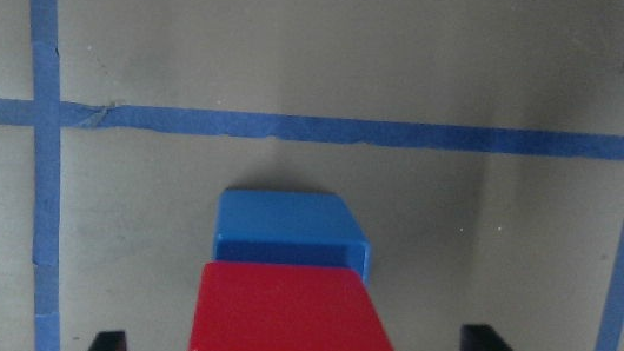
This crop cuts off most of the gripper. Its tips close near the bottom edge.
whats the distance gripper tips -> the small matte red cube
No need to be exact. I estimate 30 mm.
